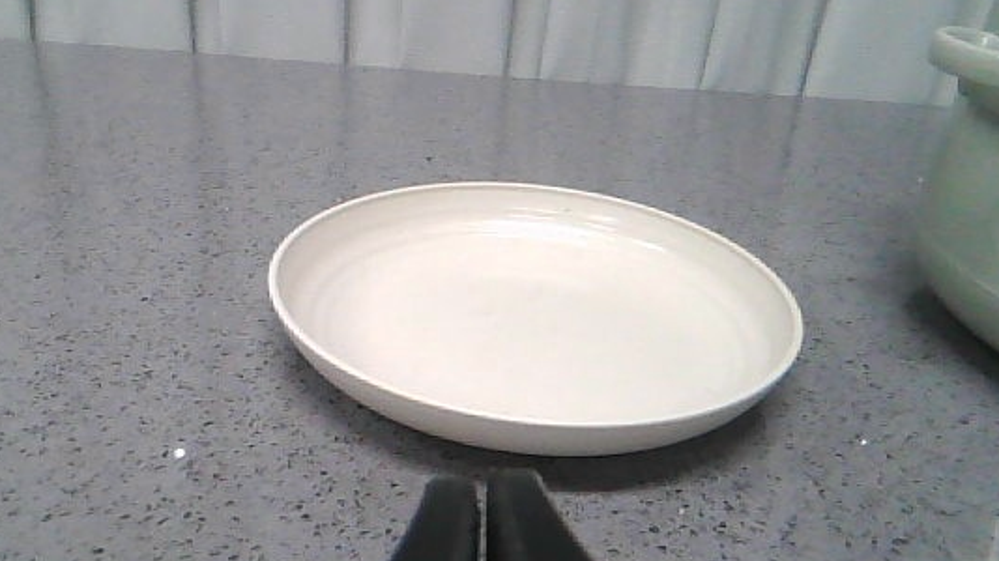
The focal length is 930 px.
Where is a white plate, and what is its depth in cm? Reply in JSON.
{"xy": [535, 315], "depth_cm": 36.7}
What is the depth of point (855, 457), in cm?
30.9
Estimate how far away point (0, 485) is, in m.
0.267
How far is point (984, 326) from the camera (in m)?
0.354
